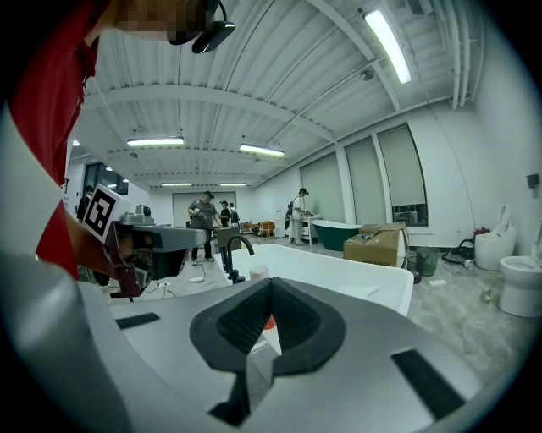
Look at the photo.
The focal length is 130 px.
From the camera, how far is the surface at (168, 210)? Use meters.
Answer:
about 5.31 m
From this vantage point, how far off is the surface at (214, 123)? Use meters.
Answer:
about 2.31 m
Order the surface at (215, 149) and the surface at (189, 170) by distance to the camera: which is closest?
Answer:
the surface at (215, 149)
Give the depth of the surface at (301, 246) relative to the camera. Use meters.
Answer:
about 3.70 m
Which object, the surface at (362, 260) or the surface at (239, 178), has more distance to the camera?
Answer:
the surface at (239, 178)
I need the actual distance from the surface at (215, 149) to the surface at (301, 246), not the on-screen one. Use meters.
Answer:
about 3.90 m
